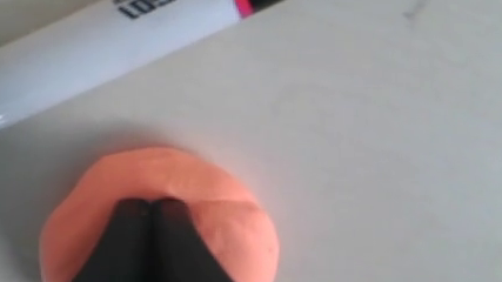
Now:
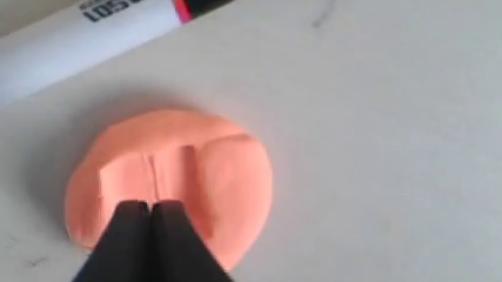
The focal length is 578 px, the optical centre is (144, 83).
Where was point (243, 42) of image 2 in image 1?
[315, 41]
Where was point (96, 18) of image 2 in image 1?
[135, 14]
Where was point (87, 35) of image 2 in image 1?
[122, 35]
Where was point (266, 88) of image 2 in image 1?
[341, 97]
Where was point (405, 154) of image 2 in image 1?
out of view
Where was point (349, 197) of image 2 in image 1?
[442, 228]
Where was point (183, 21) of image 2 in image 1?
[243, 16]
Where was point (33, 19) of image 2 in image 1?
[58, 14]
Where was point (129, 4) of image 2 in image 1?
out of view
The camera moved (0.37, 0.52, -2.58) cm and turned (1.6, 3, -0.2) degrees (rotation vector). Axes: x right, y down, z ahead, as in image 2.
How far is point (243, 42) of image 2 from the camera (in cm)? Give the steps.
In image 1: (315, 41)
Lens distortion: small
With the camera's turn undone = (315, 41) rotated by (-1.6, -3, 0.2) degrees = (282, 58)
Shift in x = 282 - 243 = 39 px
Pixels from centre = 282 - 144 = 138 px
Depth = (focal length · move right - pixels from centre · move ahead) / shift = (578 · 0.37 - 138 · (-2.58)) / 39 = (213.86 - (-356.04)) / 39 = 569.9 / 39 = 14.6 cm
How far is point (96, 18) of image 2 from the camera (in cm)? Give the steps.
In image 1: (135, 14)
Lens distortion: small
With the camera's turn undone = (135, 14) rotated by (-1.6, -3, 0.2) degrees = (105, 30)
Shift in y = 30 - 18 = 12 px
Pixels from centre = 30 - 83 = -53 px
Depth = (focal length · move down - pixels from centre · move ahead) / shift = (578 · 0.52 - (-53) · (-2.58)) / 12 = (300.56 - 136.74) / 12 = 163.82 / 12 = 13.7 cm
